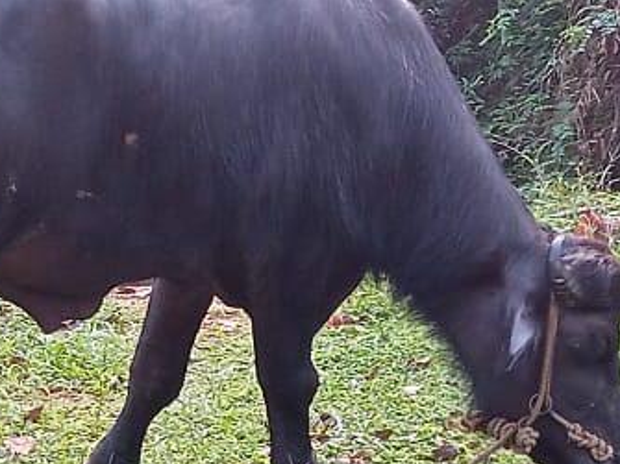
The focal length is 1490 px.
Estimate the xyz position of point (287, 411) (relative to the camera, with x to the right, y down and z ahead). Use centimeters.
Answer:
(-6, 47, 391)

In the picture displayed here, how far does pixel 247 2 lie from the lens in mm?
3627

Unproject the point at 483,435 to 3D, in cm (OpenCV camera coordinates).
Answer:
(46, 53, 395)

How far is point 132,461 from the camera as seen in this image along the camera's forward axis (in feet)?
13.5

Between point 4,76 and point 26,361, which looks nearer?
point 4,76

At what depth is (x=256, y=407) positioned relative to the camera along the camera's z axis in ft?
15.6

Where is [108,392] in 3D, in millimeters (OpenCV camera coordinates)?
(-686, 547, 5055)

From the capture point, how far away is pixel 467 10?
10.2 m

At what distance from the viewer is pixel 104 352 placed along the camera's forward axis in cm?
538

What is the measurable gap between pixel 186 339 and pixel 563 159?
4.66m

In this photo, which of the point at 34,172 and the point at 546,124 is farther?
the point at 546,124

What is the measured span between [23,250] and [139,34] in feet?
1.91

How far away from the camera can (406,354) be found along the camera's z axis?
17.2 feet

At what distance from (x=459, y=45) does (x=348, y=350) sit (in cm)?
508

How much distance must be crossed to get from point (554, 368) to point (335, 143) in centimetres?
80

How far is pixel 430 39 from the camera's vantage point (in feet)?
13.1

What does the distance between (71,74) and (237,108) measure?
44 centimetres

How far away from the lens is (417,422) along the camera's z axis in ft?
15.0

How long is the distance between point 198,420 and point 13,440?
0.58m

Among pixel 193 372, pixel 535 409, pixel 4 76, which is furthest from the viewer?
pixel 193 372

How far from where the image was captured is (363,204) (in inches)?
149

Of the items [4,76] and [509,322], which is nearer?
[4,76]

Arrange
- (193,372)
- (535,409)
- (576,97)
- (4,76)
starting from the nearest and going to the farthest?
(4,76) < (535,409) < (193,372) < (576,97)
